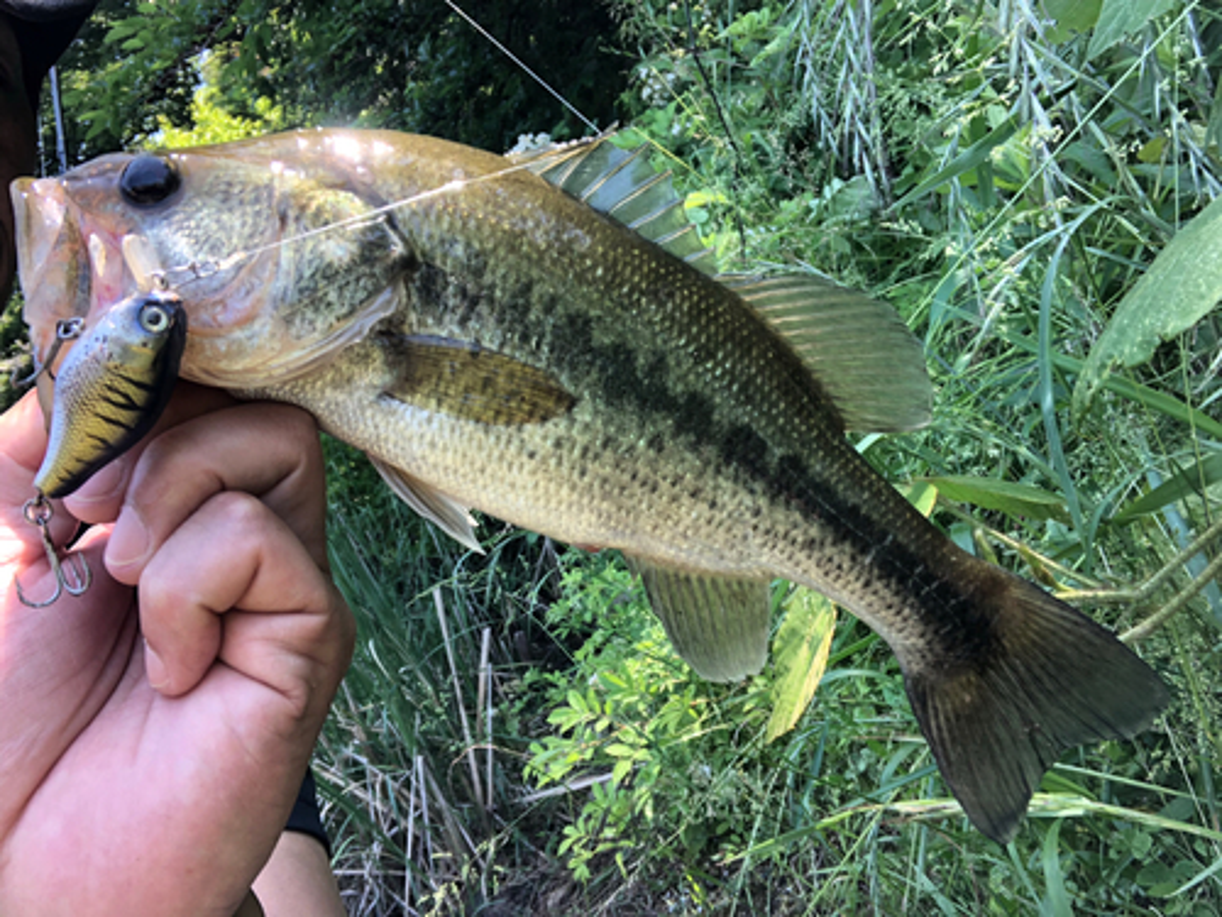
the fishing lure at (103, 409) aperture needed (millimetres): 26
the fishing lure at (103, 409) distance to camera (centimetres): 26.5
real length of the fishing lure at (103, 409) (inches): 2.8
